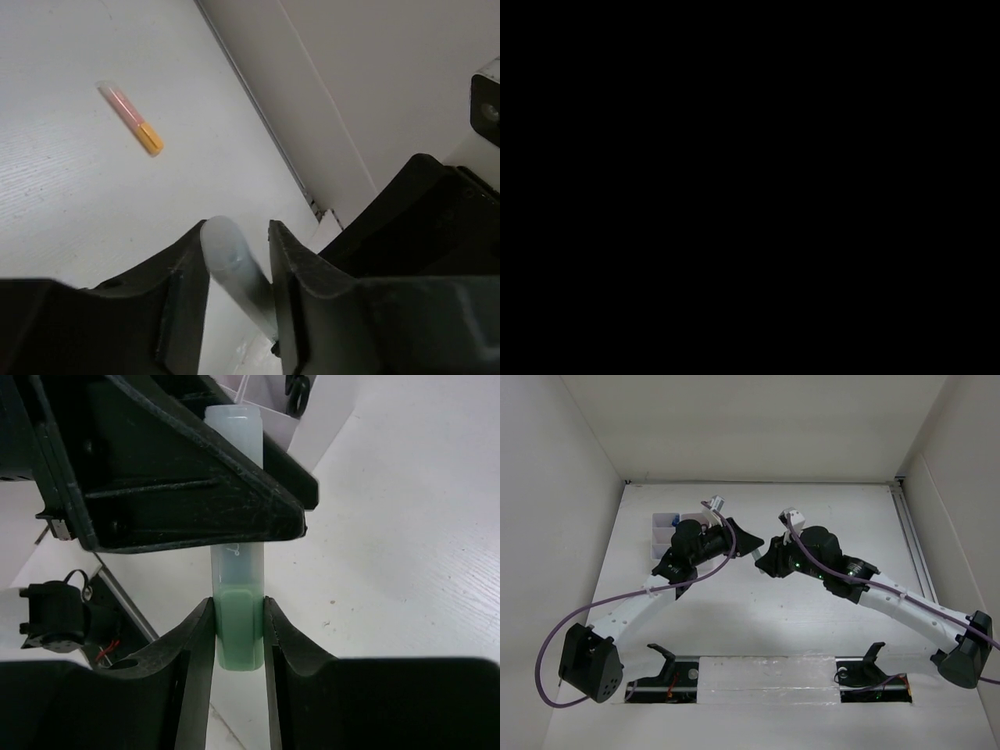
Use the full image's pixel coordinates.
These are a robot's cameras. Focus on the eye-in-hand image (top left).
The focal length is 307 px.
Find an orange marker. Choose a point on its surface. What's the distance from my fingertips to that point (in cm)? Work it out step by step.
Where the fingertips would meet: at (240, 225), depth: about 14.9 cm
Orange marker: at (131, 119), depth: about 43.0 cm
Forward = object depth - fingertip depth = 43.0 - 14.9 = 28.1 cm
Right of the fingertips: about -16.4 cm
Down from the fingertips: about -11.9 cm
Total distance = sqrt(forward^2 + right^2 + down^2) = sqrt(28.1^2 + (-16.4)^2 + (-11.9)^2) = 34.6 cm
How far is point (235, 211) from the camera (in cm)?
54.9
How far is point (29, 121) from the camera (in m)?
0.336
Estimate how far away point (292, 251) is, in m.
0.100
